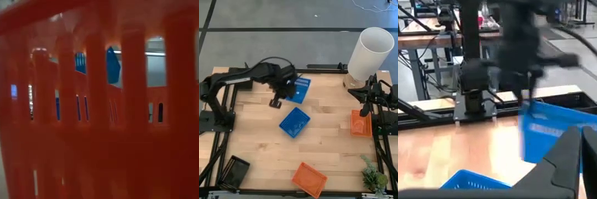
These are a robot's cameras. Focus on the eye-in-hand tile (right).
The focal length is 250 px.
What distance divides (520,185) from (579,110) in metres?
0.686

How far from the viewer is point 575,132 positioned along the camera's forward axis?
3.64 inches

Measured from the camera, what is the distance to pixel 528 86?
40.9 cm

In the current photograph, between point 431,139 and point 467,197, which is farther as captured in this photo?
point 431,139

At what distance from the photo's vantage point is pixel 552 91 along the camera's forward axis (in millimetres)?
935

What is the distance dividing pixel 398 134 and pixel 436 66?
8.192 feet

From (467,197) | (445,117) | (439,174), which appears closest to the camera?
(467,197)

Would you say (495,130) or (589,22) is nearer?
(495,130)

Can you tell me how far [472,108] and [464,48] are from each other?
188 millimetres

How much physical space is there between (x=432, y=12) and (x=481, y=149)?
2.398 meters

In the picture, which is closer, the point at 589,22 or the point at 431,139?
the point at 431,139

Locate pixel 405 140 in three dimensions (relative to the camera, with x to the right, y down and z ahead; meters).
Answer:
(-0.238, 0.110, 0.738)

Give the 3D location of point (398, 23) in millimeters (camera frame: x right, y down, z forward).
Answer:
(-736, -584, 2116)

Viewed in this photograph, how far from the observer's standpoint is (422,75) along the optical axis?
222.4cm

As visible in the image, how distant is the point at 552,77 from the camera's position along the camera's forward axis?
3433mm

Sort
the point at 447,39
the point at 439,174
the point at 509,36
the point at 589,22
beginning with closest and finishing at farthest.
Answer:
the point at 509,36, the point at 439,174, the point at 447,39, the point at 589,22

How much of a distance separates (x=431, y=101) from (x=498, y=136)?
1.090ft

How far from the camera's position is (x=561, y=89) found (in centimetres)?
93.7

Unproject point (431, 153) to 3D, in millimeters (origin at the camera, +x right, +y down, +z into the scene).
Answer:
(-157, 134, 671)

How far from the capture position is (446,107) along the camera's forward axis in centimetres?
86.7

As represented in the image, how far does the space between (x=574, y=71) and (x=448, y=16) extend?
2.174 m

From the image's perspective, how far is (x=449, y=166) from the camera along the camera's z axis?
24.29 inches

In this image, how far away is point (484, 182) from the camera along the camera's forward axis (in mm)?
464
